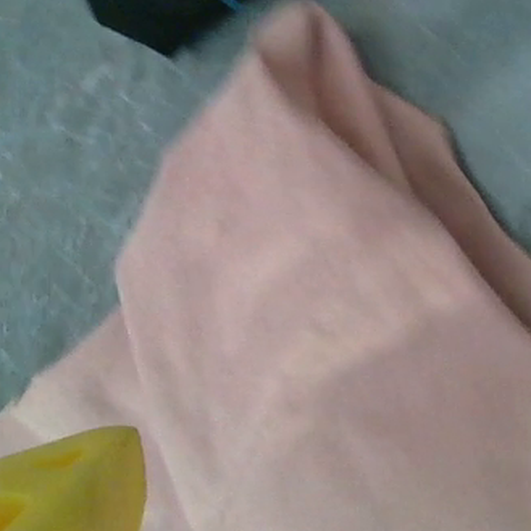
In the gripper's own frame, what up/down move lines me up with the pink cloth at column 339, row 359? 5.3 centimeters down.
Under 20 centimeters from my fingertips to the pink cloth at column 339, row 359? Yes.
